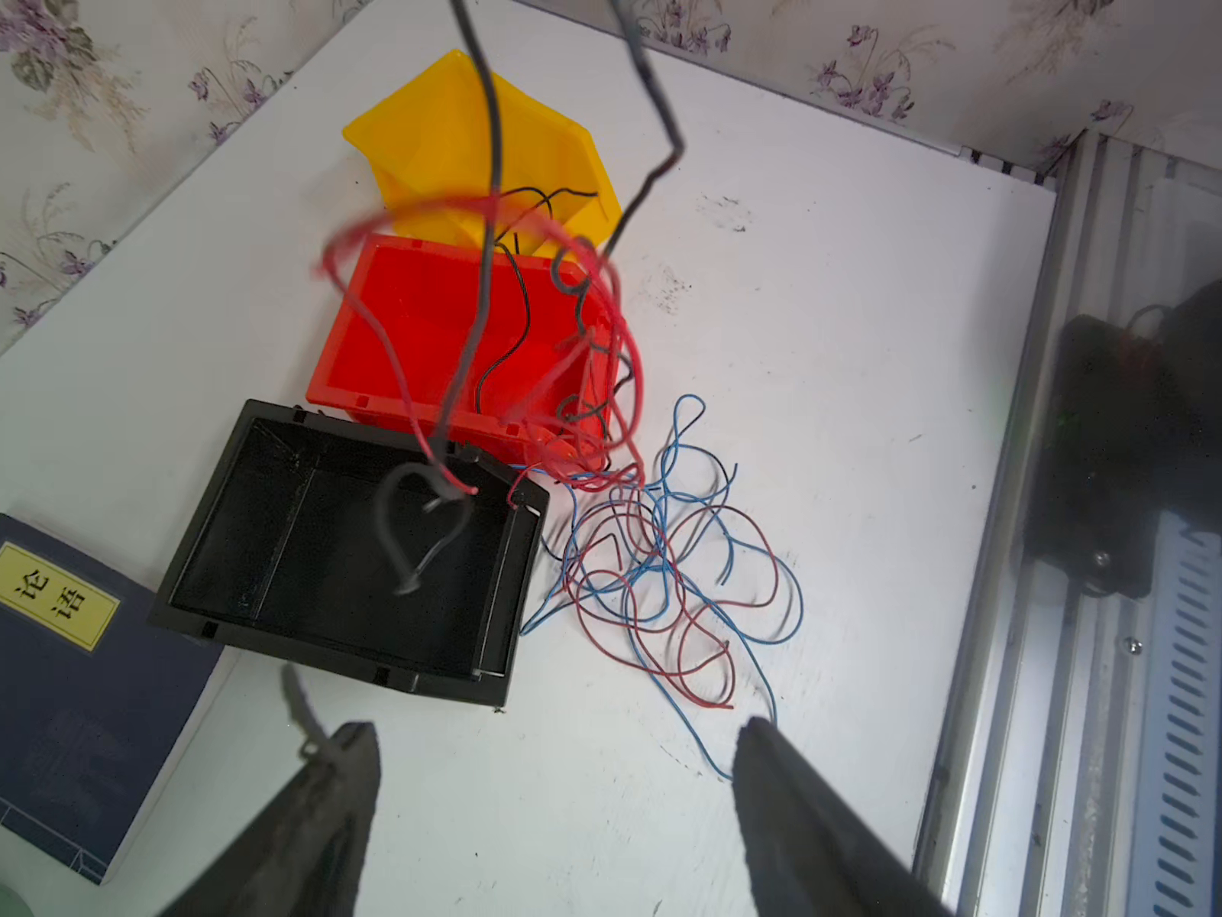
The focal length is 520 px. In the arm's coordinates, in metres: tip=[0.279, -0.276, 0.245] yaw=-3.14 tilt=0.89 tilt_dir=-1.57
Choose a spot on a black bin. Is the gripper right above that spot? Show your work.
Black bin: at (342, 570)
Going straight down, the gripper lands at: (559, 712)
Error right in the picture ≈ -0.140 m
Error up in the picture ≈ 0.079 m
Picture right, in the arm's axes = (cos(yaw), sin(yaw)) = (cos(-3.14), sin(-3.14)) = (-1.000, -0.002)
Picture up, in the arm's axes = (-sin(yaw), cos(yaw)) = (0.002, -1.000)
Move = error right * picture right + error up * picture up = -0.140 * (-1.000, -0.002) + 0.079 * (0.002, -1.000) = (0.140, -0.079) m
New position = tip + move = (0.279, -0.276) + (0.140, -0.079) = (0.419, -0.355) m
Length of the move = sqrt(0.140^2 + (-0.079)^2) = 0.161 m
Lined up (within 0.02 m)? 0.161 >= 0.02, so no
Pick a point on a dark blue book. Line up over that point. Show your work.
Dark blue book: at (31, 698)
Going straight down, the gripper lands at: (559, 712)
Error right in the picture ≈ -0.308 m
Error up in the picture ≈ 0.007 m
Picture right, in the arm's axes = (cos(yaw), sin(yaw)) = (cos(-3.14), sin(-3.14)) = (-1.000, -0.002)
Picture up, in the arm's axes = (-sin(yaw), cos(yaw)) = (0.002, -1.000)
Move = error right * picture right + error up * picture up = -0.308 * (-1.000, -0.002) + 0.007 * (0.002, -1.000) = (0.308, -0.006) m
New position = tip + move = (0.279, -0.276) + (0.308, -0.006) = (0.587, -0.282) m
Length of the move = sqrt(0.308^2 + (-0.006)^2) = 0.308 m
Lined up before moving (within 0.02 m)? 0.308 >= 0.02, so no
